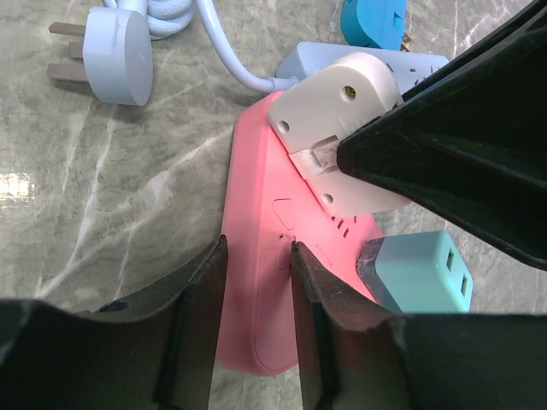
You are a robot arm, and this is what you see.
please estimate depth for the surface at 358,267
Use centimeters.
Roughly 18.2 cm.
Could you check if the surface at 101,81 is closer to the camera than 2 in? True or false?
False.
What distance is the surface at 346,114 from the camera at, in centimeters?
Roughly 12.8 cm.
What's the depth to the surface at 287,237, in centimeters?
Roughly 15.1 cm.
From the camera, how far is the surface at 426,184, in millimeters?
Roughly 119 mm.
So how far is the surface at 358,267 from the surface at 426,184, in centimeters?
Roughly 7.6 cm.
